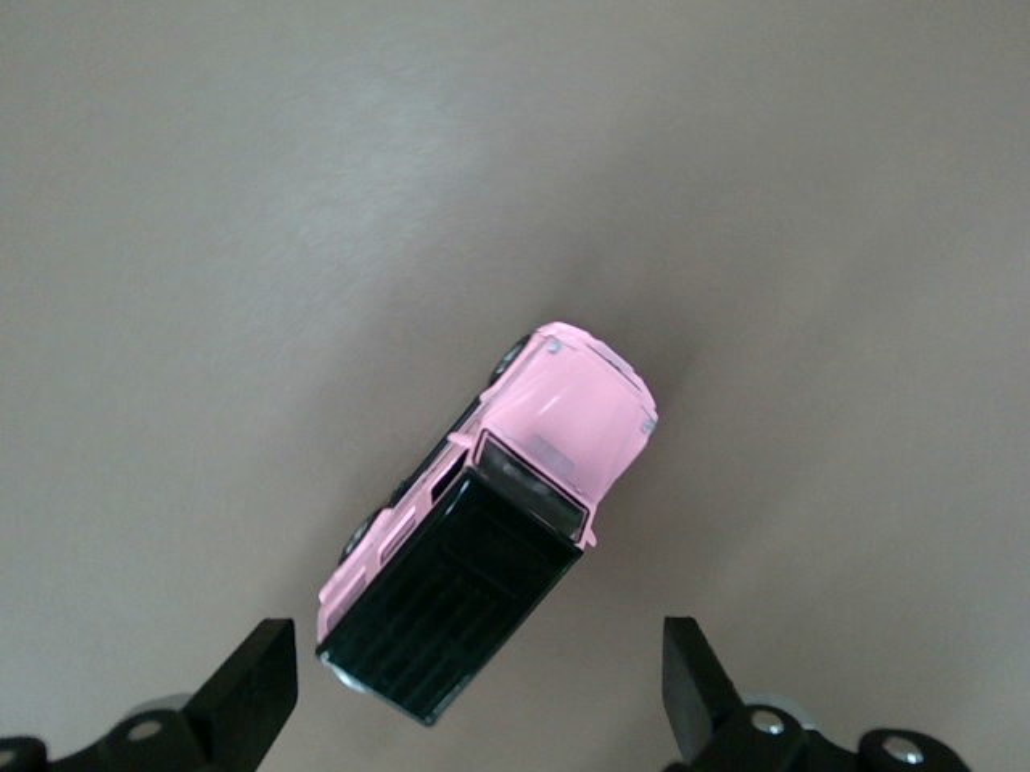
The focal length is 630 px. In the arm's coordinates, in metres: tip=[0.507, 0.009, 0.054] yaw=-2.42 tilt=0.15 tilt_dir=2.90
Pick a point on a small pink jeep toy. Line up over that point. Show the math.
Small pink jeep toy: pixel (441, 574)
Spot straight below the gripper: (479, 600)
Error right in the picture ≈ -0.010 m
Error up in the picture ≈ 0.009 m
Picture right, in the arm's axes = (cos(yaw), sin(yaw)) = (cos(-2.42), sin(-2.42)) = (-0.751, -0.661)
Picture up, in the arm's axes = (-sin(yaw), cos(yaw)) = (0.661, -0.751)
Move = error right × picture right + error up × picture up = -0.010 × (-0.751, -0.661) + 0.009 × (0.661, -0.751) = (0.013, 0.000) m
New position = tip + move = (0.507, 0.009) + (0.013, 0.000) = (0.520, 0.009) m
Distance to move = √(0.013² + 0.000²) = 0.013 m
Lined up before moving (within 0.02 m)? 0.013 < 0.02, so yes
